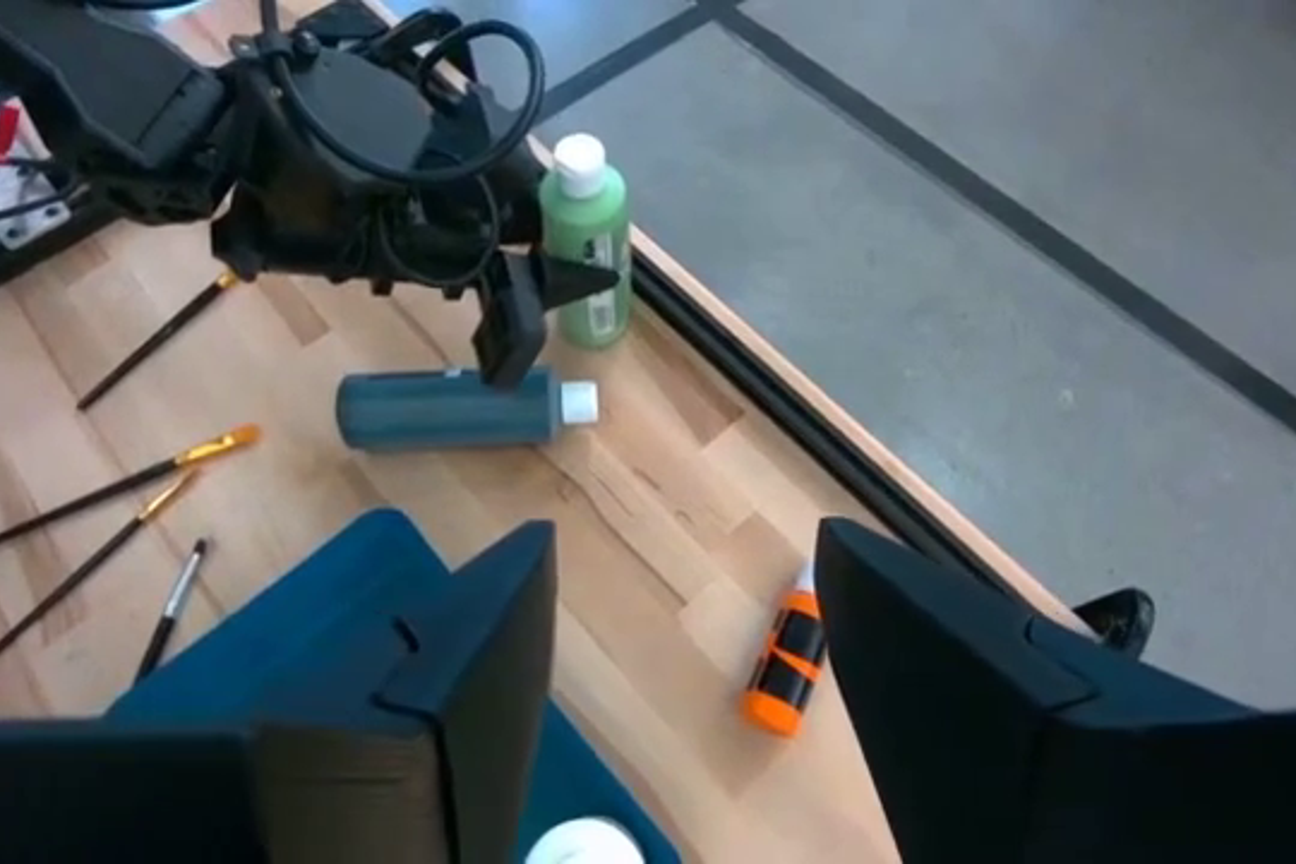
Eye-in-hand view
Would the grey-blue bottle at 402,409 be cut away before the middle if you cropped the photo bit by bit from its left side? Yes.
If the camera swivels sideways, in which direction, left or right, is the grey-blue bottle at 402,409 lost before it is ever centred? Right.
